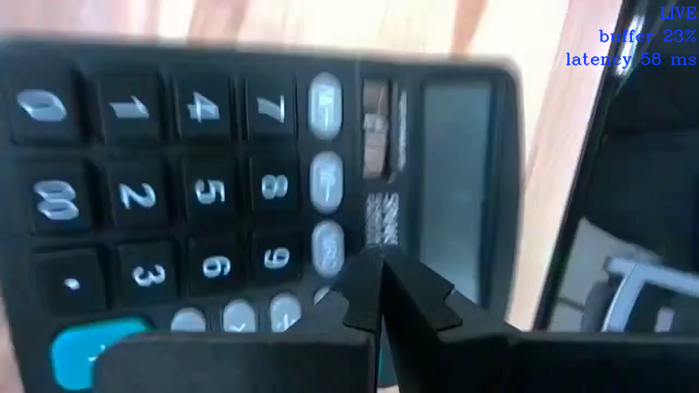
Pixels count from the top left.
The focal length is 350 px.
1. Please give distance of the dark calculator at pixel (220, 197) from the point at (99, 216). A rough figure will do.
3 centimeters
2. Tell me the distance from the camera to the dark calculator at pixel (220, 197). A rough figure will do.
11 centimeters
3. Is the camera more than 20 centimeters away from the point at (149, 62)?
no
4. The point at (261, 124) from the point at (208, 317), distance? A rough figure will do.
6 centimeters
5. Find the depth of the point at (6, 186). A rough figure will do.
9 centimeters
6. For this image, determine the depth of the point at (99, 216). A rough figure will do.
10 centimeters
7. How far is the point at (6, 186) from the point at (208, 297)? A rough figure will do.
6 centimeters
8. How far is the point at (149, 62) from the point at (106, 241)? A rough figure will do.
5 centimeters
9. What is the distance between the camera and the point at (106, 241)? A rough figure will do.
10 centimeters
